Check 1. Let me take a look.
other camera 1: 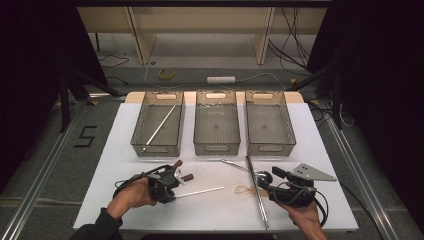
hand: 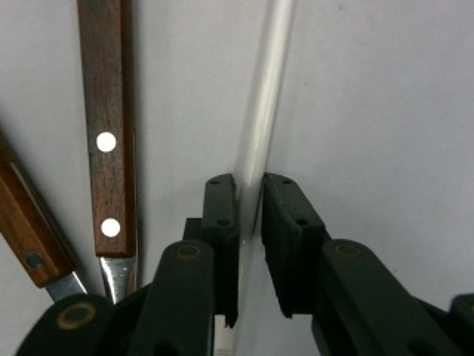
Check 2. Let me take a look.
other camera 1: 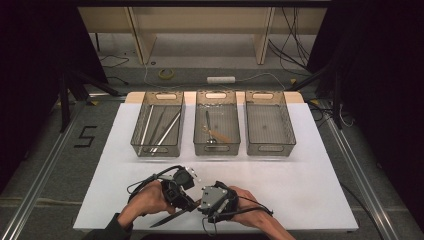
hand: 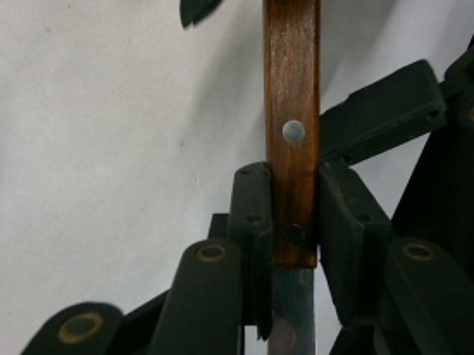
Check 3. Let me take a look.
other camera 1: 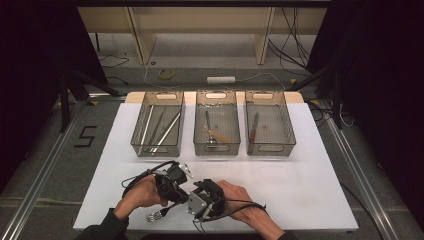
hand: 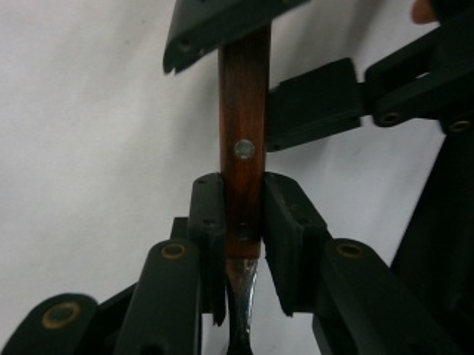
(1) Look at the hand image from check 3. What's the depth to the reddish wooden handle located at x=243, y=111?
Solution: Roughly 8.3 cm.
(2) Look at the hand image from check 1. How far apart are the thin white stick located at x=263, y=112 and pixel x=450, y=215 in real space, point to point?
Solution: Roughly 7.4 cm.
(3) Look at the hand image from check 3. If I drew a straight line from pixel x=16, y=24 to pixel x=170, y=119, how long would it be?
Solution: Roughly 6.6 cm.
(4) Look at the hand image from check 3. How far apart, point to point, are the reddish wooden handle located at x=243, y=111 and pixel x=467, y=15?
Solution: Roughly 6.6 cm.
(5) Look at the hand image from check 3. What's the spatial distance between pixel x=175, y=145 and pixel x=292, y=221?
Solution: Roughly 7.0 cm.
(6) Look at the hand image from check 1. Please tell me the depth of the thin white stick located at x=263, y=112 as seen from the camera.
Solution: Roughly 10.6 cm.
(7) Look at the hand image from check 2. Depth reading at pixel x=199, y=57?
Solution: Roughly 13.4 cm.
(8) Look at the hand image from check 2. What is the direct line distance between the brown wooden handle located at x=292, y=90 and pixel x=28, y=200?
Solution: Roughly 9.3 cm.
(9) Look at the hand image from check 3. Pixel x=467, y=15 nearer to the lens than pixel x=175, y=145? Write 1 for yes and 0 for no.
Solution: 1
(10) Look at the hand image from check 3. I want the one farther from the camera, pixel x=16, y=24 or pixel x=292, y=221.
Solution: Pixel x=16, y=24.
